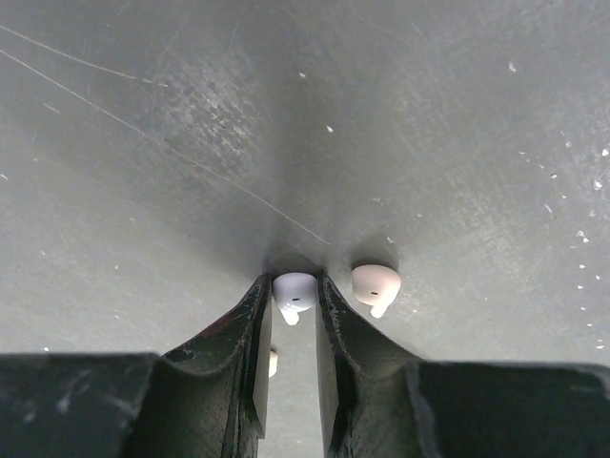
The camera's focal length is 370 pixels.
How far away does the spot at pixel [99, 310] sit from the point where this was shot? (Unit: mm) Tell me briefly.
That's 173 millimetres.
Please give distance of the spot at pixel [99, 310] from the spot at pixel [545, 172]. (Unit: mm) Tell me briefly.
~187 millimetres
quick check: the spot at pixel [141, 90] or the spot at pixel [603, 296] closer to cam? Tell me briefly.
The spot at pixel [141, 90] is the nearer one.
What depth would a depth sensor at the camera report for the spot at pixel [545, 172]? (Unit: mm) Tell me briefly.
It's about 110 millimetres away.
